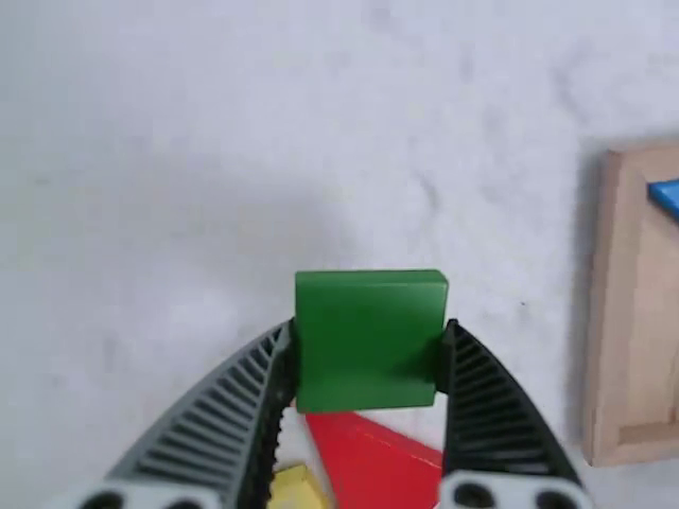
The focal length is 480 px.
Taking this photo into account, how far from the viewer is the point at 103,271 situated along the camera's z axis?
159 mm

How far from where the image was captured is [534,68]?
0.13 meters

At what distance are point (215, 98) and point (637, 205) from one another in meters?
0.13

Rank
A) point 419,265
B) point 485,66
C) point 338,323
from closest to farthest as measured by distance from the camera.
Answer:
point 338,323 → point 485,66 → point 419,265

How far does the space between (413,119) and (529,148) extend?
1.41 inches

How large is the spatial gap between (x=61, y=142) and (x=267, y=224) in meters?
0.07

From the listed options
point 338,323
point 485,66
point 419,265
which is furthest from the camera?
point 419,265

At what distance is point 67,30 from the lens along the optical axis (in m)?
0.13

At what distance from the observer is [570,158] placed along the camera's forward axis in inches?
5.63

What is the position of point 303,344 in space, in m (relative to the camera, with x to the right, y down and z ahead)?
(-0.008, 0.021, 0.115)

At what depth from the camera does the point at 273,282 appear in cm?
15.9

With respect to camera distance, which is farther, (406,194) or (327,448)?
(327,448)

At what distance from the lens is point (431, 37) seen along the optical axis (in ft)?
0.43

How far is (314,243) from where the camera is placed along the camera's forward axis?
0.15m

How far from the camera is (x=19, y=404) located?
18.0 cm

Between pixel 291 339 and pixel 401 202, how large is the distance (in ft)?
0.19

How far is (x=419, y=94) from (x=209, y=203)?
71 mm

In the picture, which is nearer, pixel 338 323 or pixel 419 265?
pixel 338 323

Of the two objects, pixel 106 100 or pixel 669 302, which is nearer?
pixel 106 100

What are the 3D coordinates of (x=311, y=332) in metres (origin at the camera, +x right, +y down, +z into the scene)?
(-0.007, 0.019, 0.114)

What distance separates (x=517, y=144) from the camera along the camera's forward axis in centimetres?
14.2

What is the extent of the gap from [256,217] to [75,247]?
0.196 feet

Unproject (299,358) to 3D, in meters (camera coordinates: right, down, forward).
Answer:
(-0.010, 0.025, 0.117)
